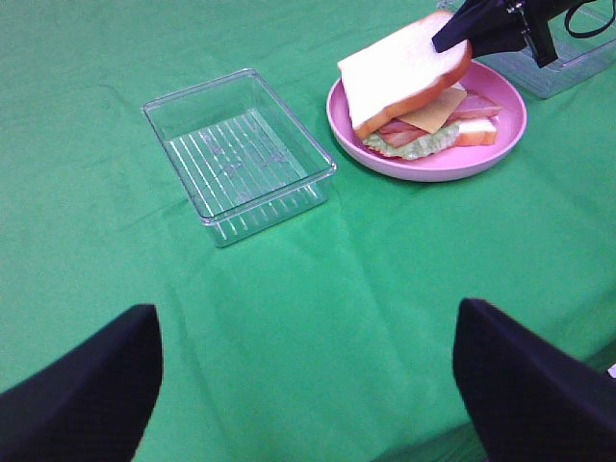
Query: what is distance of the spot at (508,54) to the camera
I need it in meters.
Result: 0.580
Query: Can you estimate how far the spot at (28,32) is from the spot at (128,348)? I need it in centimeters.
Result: 78.1
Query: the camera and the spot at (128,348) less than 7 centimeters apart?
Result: Nope
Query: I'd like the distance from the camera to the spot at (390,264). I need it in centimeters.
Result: 42.0
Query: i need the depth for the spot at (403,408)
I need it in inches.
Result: 13.5
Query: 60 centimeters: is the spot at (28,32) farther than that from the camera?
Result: Yep
